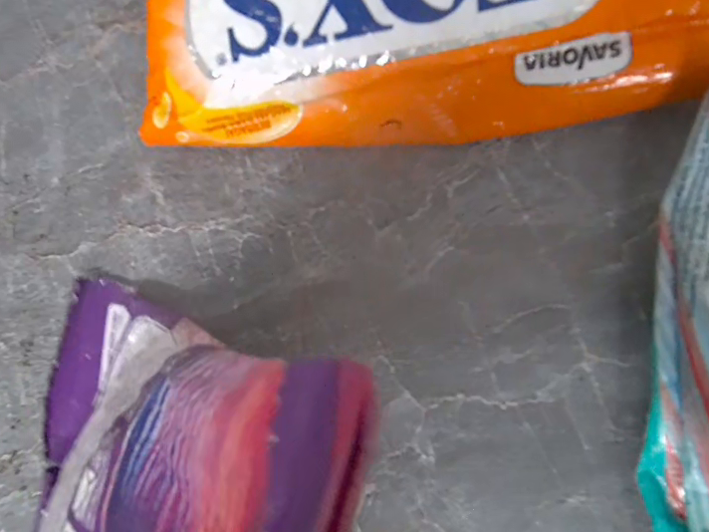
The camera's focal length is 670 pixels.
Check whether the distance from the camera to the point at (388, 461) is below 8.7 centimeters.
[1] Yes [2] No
[2] No
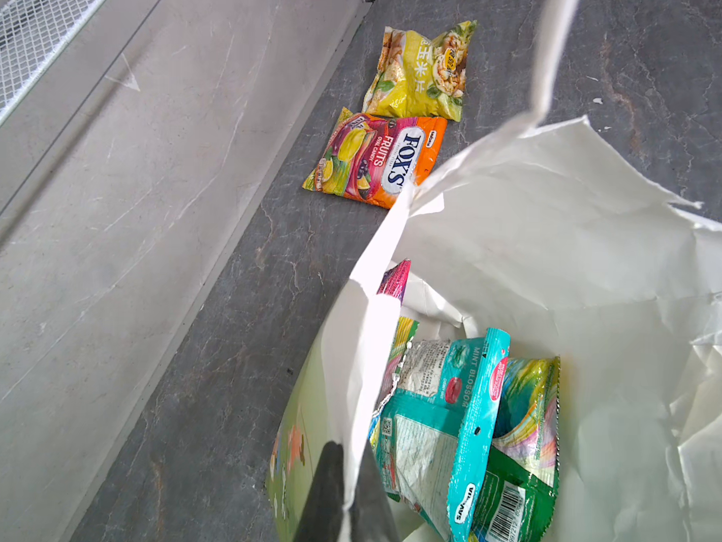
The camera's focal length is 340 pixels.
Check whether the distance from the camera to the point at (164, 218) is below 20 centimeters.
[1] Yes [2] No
[2] No
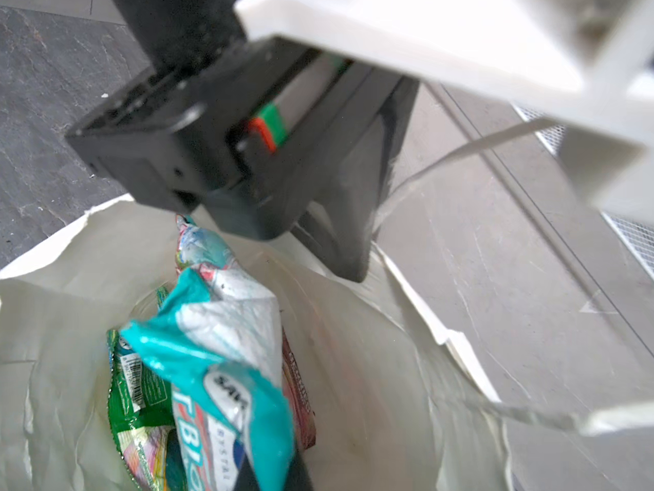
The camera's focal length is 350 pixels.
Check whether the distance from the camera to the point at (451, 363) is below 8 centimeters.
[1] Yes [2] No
[2] No
